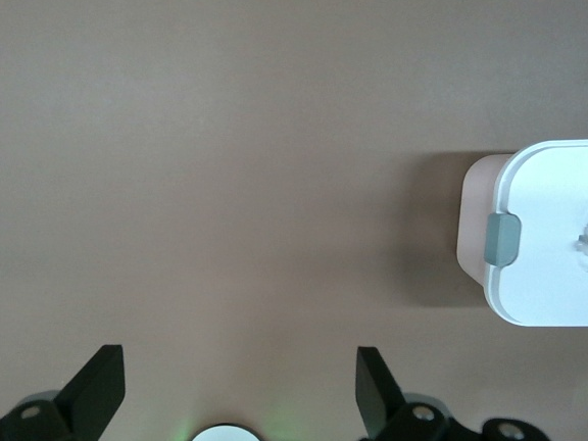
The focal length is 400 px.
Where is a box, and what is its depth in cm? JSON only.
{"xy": [547, 265], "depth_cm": 48.7}
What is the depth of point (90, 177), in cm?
60.8
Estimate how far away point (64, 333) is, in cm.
65.5
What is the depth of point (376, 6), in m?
0.569
